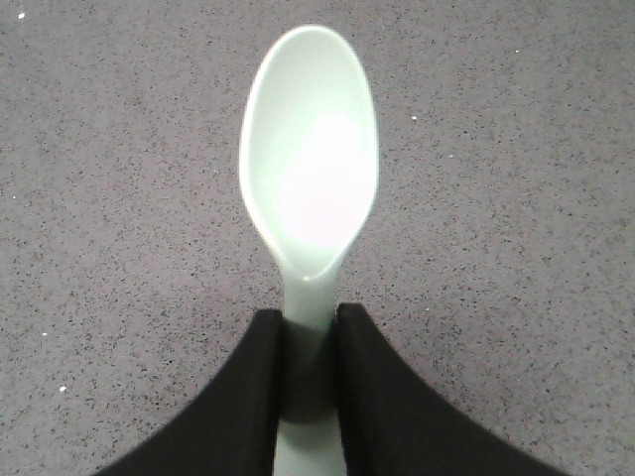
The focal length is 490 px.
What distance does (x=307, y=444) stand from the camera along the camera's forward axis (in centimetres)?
11.4

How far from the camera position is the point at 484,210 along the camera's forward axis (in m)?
0.424

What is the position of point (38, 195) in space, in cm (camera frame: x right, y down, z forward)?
(-24.2, -1.9, 44.4)

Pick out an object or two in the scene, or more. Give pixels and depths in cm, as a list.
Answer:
- speckled grey stone-look table [515,178]: 43.7 cm
- small pale mint-green plastic spoon [309,149]: 14.6 cm

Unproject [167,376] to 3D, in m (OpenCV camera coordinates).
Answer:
(-0.105, 0.120, 0.371)

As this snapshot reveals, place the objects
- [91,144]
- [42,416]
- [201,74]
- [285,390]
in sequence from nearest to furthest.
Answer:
[285,390], [42,416], [91,144], [201,74]

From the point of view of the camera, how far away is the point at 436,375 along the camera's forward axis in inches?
14.41

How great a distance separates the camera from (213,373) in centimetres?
37.1

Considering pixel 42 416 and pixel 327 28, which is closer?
pixel 42 416

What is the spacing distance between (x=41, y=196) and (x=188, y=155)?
135 millimetres

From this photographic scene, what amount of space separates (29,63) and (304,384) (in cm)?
53.5

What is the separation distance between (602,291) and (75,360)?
0.414 metres

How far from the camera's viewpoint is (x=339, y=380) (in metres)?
0.121

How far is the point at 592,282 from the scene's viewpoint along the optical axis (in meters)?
0.393

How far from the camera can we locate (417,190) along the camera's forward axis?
43.5 cm

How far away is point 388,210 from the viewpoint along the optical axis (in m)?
0.427

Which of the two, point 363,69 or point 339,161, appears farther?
point 363,69

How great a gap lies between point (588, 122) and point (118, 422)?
1.560 feet
